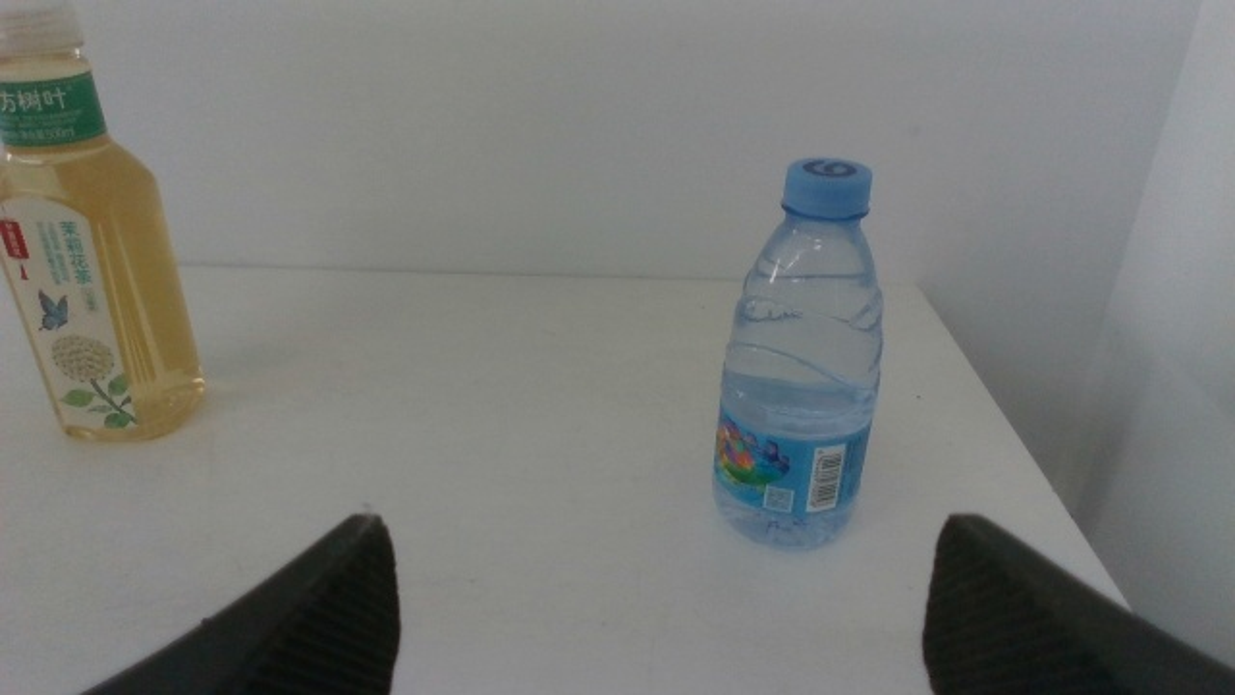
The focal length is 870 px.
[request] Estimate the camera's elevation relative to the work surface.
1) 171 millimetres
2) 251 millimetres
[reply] 2)
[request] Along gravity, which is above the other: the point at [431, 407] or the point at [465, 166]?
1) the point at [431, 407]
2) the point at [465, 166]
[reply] 2)
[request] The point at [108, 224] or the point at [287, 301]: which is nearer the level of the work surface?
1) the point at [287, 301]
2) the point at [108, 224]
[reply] 1)
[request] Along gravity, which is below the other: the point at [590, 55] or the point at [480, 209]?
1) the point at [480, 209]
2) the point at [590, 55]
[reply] 1)
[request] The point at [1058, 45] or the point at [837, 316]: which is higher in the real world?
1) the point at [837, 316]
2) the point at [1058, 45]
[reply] 2)
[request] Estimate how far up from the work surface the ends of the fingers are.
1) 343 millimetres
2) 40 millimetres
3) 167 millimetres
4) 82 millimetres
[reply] 3)
